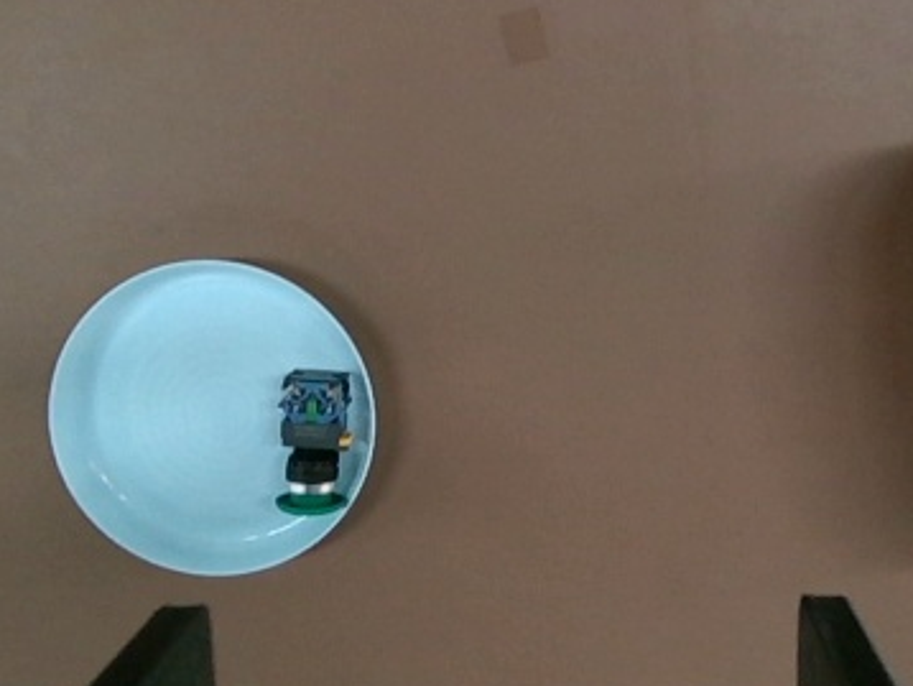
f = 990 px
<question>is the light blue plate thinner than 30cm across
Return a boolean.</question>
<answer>True</answer>
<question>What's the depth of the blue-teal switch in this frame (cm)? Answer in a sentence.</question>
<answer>It's about 54.9cm away.</answer>
